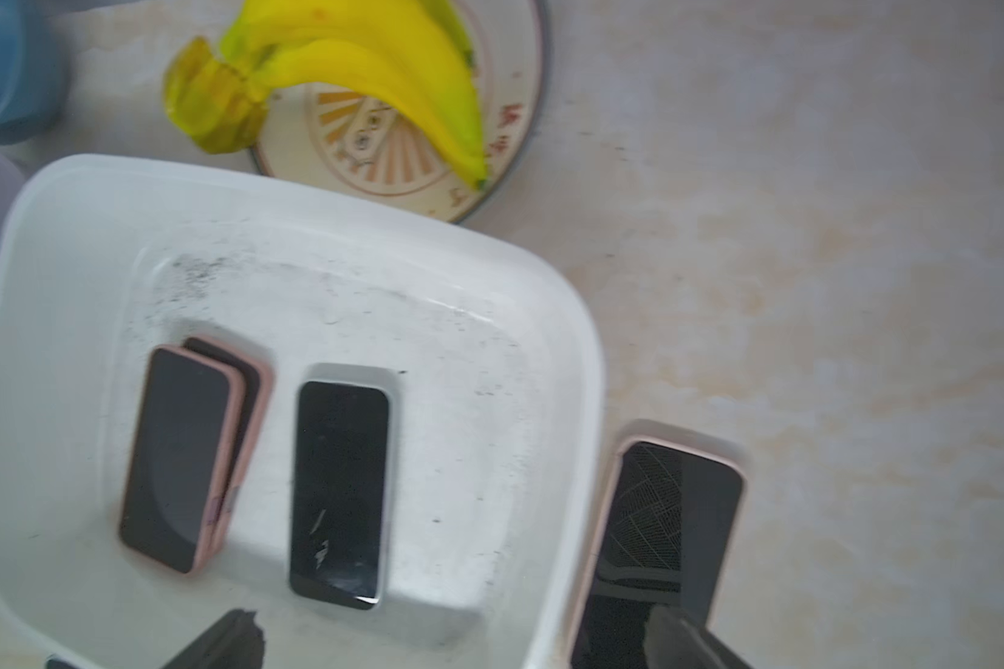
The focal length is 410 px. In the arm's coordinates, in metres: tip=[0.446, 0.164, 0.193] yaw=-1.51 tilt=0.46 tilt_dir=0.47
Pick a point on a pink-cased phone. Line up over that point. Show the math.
Pink-cased phone: at (206, 346)
Spot straight below the gripper: (512, 449)
Offset right in the picture ≈ -0.219 m
Offset up in the picture ≈ 0.062 m
Picture right, in the arm's axes = (cos(yaw), sin(yaw)) = (cos(-1.51), sin(-1.51)) = (0.061, -0.998)
Picture up, in the arm's axes = (-sin(yaw), cos(yaw)) = (0.998, 0.061)
Move = offset right * picture right + offset up * picture up = -0.219 * (0.061, -0.998) + 0.062 * (0.998, 0.061) = (0.049, 0.222) m
New position = tip + move = (0.446, 0.164) + (0.049, 0.222) = (0.495, 0.386) m
Distance to move = sqrt(0.049^2 + 0.222^2) = 0.227 m
Already lined up (within 0.02 m)? 0.227 >= 0.02, so no
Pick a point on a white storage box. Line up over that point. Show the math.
White storage box: at (146, 252)
Spot straight below the gripper: (512, 449)
Offset right in the picture ≈ -0.242 m
Offset up in the picture ≈ 0.121 m
Picture right, in the arm's axes = (cos(yaw), sin(yaw)) = (cos(-1.51), sin(-1.51)) = (0.061, -0.998)
Picture up, in the arm's axes = (-sin(yaw), cos(yaw)) = (0.998, 0.061)
Move = offset right * picture right + offset up * picture up = -0.242 * (0.061, -0.998) + 0.121 * (0.998, 0.061) = (0.106, 0.249) m
New position = tip + move = (0.446, 0.164) + (0.106, 0.249) = (0.552, 0.413) m
Distance to move = sqrt(0.106^2 + 0.249^2) = 0.271 m
Already lined up (within 0.02 m)? 0.271 >= 0.02, so no
